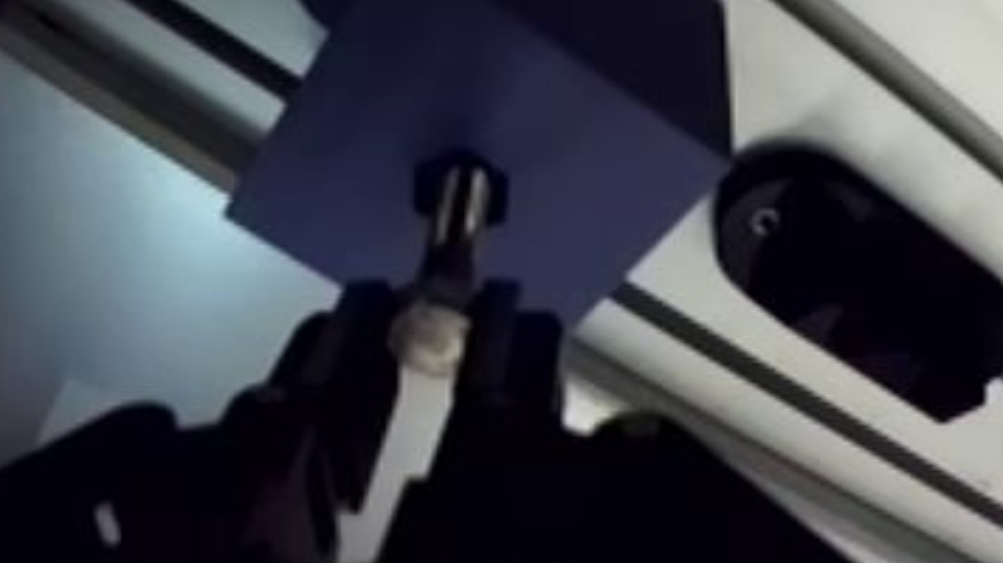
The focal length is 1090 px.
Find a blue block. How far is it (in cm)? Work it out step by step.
Position in the image: (525, 52)
Edges: (342, 19), (664, 231)
Apparent span = √((664 - 342)² + (231 - 19)²) = 386 px
Actual span ≈ 7.3 cm
Depth = focal length × actual span / apparent span = 1090 × 7.3 / 386 = 20.6 cm
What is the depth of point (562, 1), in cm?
20.0
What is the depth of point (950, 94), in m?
0.275
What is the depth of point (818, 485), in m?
0.353
